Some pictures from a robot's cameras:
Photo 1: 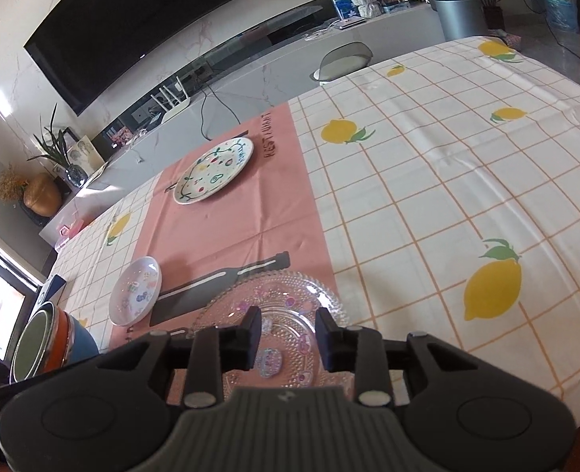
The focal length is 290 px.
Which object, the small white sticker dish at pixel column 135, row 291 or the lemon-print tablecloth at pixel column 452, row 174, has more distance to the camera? the small white sticker dish
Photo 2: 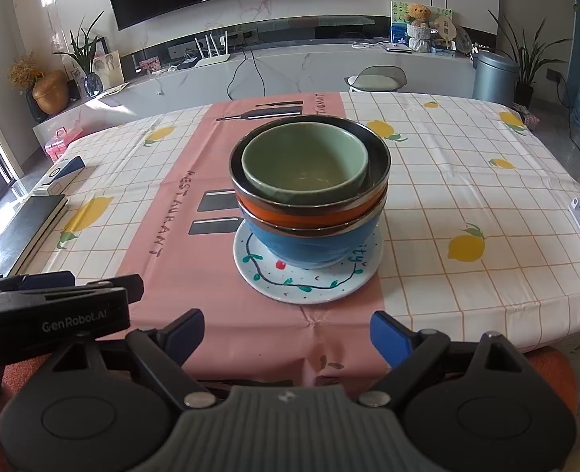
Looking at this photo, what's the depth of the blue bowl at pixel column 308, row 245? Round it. 22 centimetres
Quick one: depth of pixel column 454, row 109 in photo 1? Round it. 30 centimetres
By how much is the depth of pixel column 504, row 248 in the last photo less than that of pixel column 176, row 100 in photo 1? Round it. 124 centimetres
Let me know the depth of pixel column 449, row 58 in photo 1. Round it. 38 centimetres
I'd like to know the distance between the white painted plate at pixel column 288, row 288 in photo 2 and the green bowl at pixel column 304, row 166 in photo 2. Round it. 11 centimetres
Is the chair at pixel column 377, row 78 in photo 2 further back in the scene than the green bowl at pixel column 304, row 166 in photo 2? yes
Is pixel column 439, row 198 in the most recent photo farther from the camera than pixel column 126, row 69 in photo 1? no
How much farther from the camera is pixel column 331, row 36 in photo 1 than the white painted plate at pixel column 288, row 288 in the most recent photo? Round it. 94 centimetres
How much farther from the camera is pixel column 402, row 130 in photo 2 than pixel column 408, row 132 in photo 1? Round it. 16 centimetres
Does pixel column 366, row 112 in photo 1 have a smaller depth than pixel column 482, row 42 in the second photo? yes
